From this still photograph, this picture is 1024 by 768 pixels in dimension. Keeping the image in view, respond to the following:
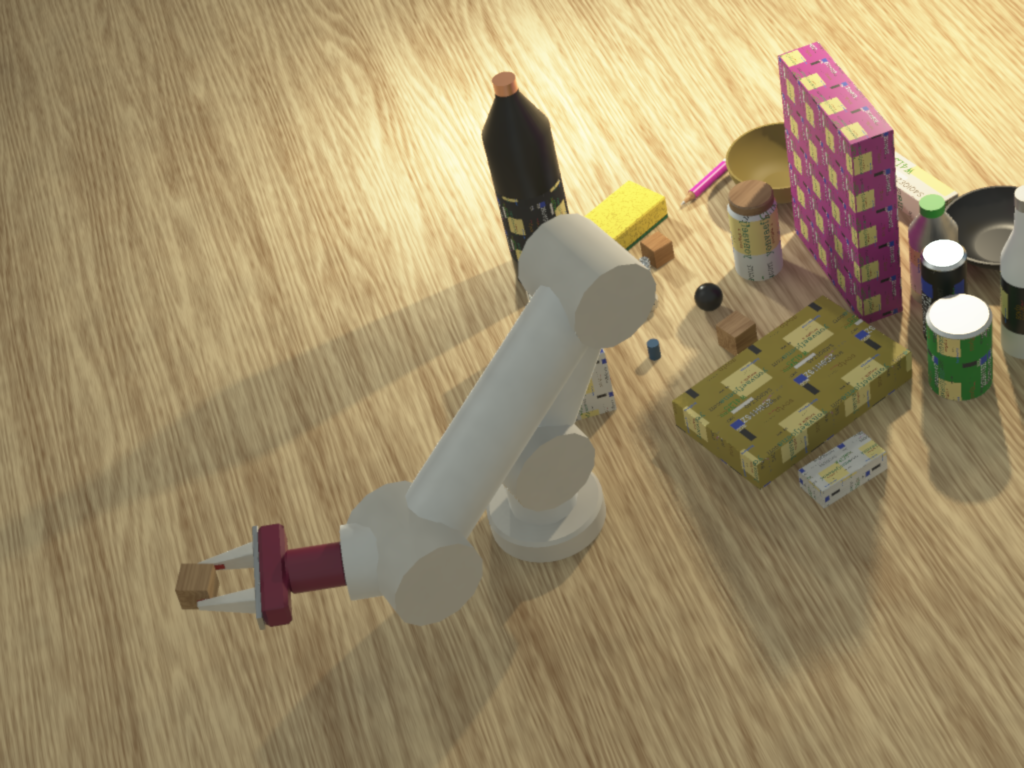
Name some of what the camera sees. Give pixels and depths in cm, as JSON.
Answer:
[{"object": "bottle", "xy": [521, 164], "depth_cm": 226.0}, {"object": "sponge", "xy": [630, 214], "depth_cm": 242.5}]

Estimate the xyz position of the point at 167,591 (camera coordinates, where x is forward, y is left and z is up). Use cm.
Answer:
(215.2, 40.9, -24.6)

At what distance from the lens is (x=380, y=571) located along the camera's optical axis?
1.839 meters

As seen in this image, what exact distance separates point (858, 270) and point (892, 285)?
5.8 cm

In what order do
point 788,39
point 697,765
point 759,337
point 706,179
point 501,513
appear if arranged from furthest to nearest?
point 788,39 > point 706,179 > point 759,337 > point 501,513 > point 697,765

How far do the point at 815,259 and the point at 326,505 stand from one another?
2.317 ft

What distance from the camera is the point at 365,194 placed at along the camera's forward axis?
8.613 feet

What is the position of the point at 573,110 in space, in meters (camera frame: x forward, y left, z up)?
(2.674, -0.091, 0.404)

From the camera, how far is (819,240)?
2.299 m

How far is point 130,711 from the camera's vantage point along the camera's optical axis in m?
2.034

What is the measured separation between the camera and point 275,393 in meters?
2.361

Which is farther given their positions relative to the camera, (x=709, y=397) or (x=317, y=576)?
(x=709, y=397)

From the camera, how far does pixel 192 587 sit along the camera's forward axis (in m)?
1.855

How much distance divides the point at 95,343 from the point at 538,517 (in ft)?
2.556

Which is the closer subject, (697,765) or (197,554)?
(697,765)

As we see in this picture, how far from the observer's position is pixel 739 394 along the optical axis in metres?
2.141

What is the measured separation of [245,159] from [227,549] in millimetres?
781

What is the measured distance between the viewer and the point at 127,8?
10.246ft
